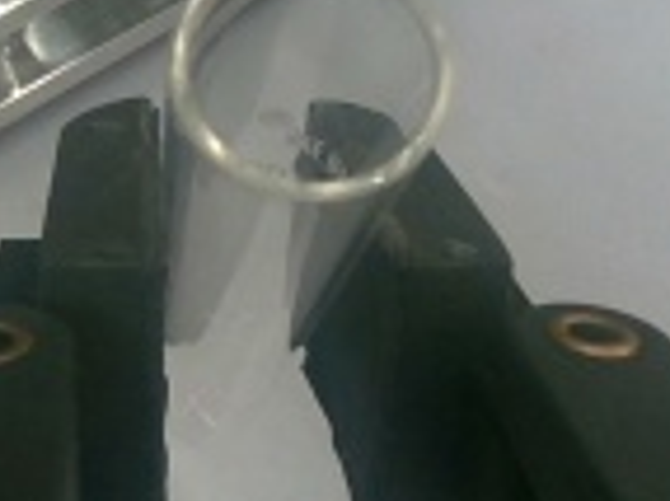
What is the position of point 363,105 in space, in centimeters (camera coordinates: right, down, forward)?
(0.2, -1.2, 8.5)

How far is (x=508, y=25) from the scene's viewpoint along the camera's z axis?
0.227 metres

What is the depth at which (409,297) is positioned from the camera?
0.080 metres

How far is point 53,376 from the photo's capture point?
6.8cm

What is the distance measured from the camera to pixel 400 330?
0.081 m

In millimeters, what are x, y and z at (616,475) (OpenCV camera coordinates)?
(16, 13, 64)

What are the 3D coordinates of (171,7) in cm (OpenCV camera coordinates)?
(-3.3, -4.9, 20.0)

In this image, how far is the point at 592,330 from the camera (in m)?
0.080

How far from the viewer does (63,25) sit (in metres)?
0.188

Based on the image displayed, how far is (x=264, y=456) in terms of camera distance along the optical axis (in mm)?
181

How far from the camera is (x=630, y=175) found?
8.48 inches

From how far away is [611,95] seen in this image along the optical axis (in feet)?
0.732
